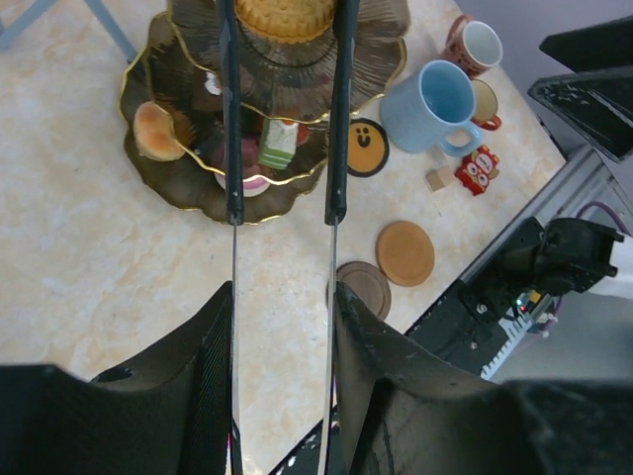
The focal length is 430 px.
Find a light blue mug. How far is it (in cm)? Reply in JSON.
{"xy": [419, 113], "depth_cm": 54.8}
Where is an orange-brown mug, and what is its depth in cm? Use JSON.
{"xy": [472, 51], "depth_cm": 60.0}
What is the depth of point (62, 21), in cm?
49.2
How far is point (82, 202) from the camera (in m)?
0.46
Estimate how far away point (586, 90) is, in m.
0.29
